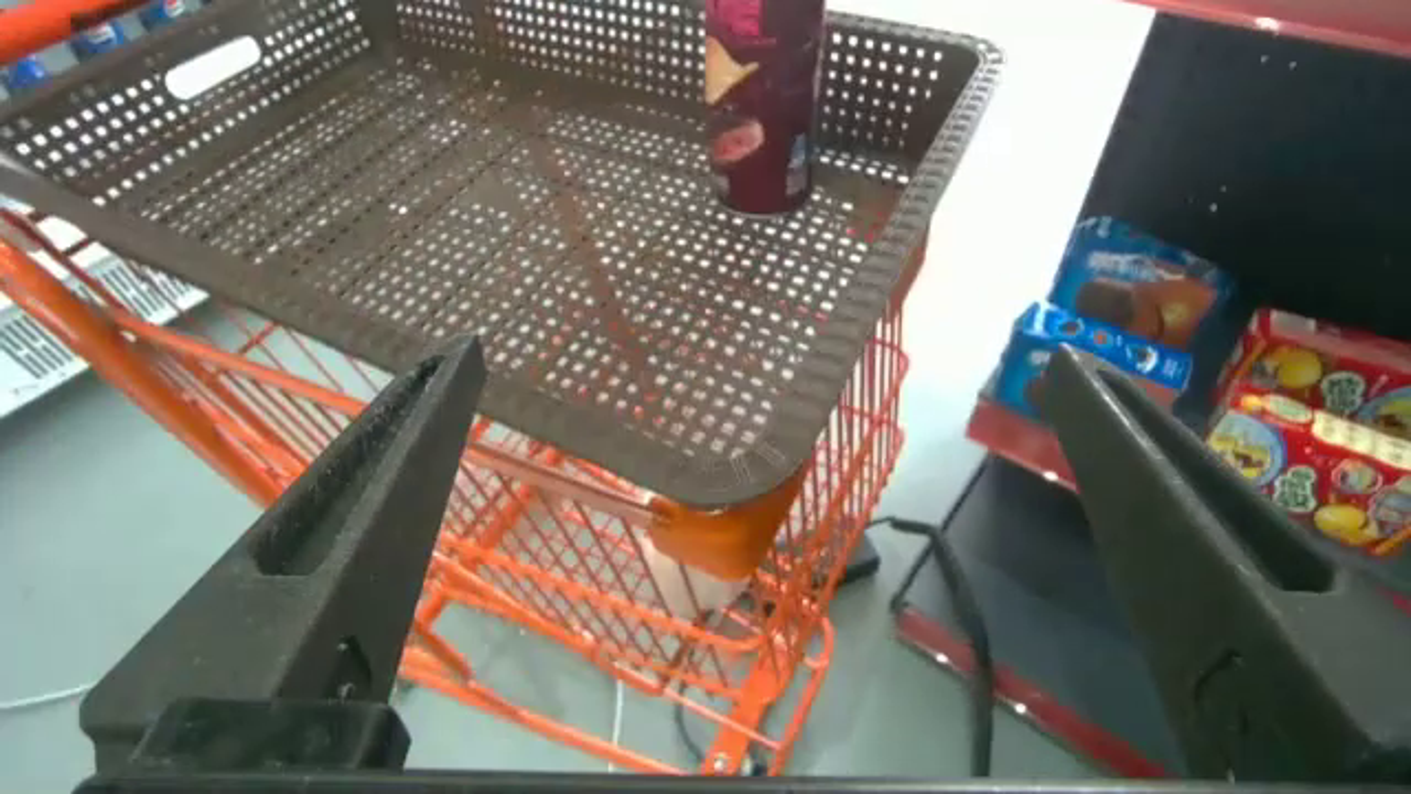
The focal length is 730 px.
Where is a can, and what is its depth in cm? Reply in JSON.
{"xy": [752, 157], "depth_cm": 44.6}
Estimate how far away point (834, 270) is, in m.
0.44
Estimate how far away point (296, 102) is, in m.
0.59
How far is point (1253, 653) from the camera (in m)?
0.08
